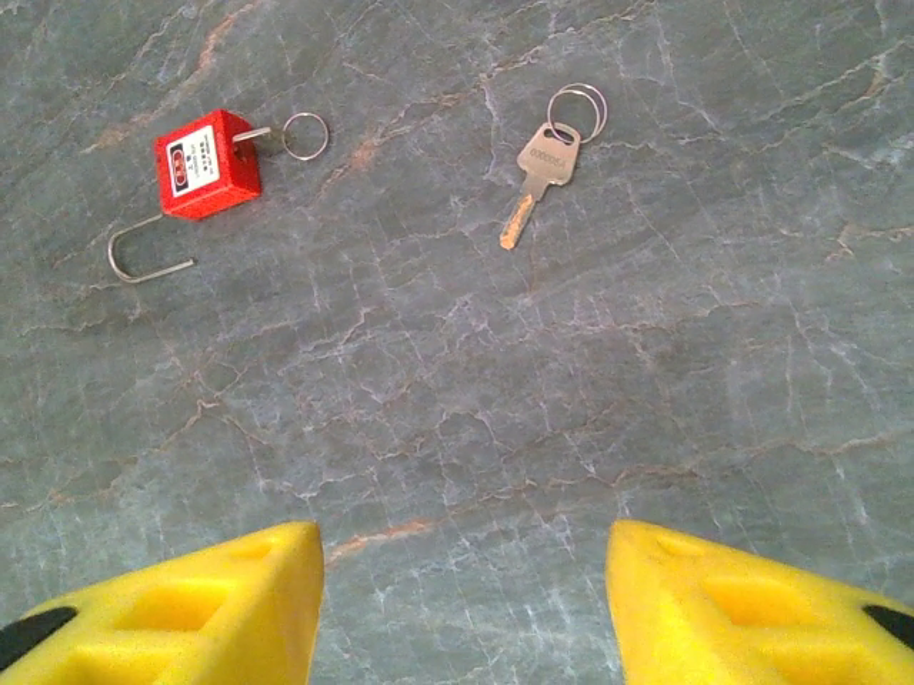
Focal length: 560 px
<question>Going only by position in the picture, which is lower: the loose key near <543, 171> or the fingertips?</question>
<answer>the fingertips</answer>
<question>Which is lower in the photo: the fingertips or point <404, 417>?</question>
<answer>the fingertips</answer>
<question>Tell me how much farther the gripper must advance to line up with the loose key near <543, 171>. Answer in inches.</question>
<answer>6.3</answer>
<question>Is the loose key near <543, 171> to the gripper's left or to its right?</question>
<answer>right</answer>
